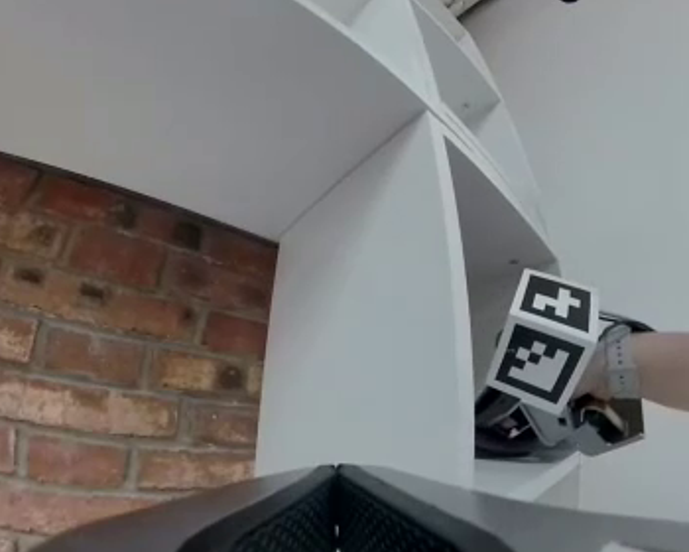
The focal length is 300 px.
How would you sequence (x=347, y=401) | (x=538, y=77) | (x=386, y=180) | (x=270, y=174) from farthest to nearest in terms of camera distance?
1. (x=538, y=77)
2. (x=270, y=174)
3. (x=386, y=180)
4. (x=347, y=401)

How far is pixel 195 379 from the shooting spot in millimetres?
320

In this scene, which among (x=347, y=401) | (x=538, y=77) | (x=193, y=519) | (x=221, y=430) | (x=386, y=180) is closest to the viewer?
(x=193, y=519)

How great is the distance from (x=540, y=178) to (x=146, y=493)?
105.1 cm

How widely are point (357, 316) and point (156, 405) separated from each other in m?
0.263

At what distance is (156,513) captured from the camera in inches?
2.03

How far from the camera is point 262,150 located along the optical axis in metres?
0.245

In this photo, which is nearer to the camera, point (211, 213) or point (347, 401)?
point (347, 401)

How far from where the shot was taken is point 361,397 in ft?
0.558

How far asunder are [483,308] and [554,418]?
0.226 meters

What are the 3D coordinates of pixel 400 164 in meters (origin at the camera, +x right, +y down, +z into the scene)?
(0.040, -0.080, 0.210)

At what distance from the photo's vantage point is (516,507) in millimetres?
56

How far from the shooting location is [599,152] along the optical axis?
0.623 m

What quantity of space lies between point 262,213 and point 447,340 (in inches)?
10.05

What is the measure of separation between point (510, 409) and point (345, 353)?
0.158m

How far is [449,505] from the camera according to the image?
62 millimetres

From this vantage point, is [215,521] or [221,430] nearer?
[215,521]

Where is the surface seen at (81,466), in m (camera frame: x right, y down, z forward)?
(-0.277, 0.186, 0.207)

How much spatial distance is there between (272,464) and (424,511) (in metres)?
0.214

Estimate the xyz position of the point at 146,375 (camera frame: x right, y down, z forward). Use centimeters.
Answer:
(-22.5, 10.6, 28.6)

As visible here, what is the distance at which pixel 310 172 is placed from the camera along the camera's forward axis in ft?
0.875

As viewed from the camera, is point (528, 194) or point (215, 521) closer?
point (215, 521)

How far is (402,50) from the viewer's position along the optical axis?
236 mm
